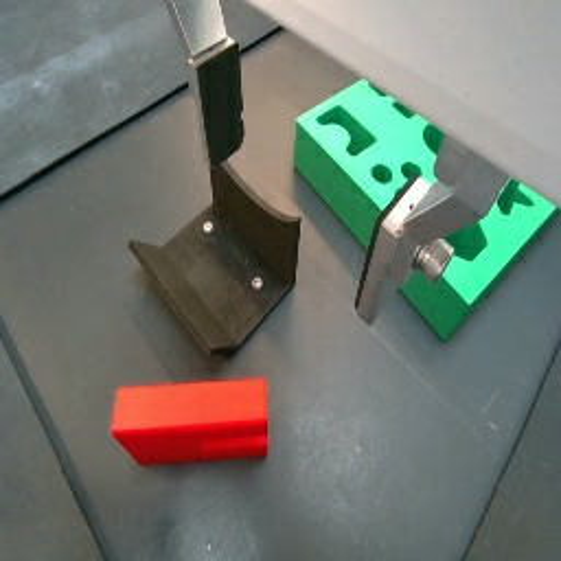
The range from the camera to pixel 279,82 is 19.7 inches.
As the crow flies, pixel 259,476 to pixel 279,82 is 16.1 inches.
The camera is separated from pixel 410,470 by 10.6 inches.
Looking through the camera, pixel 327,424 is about 11.2 inches away.
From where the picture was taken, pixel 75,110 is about 16.3 inches away.
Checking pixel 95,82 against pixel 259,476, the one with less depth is pixel 259,476.
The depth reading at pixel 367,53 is 2.9 inches.
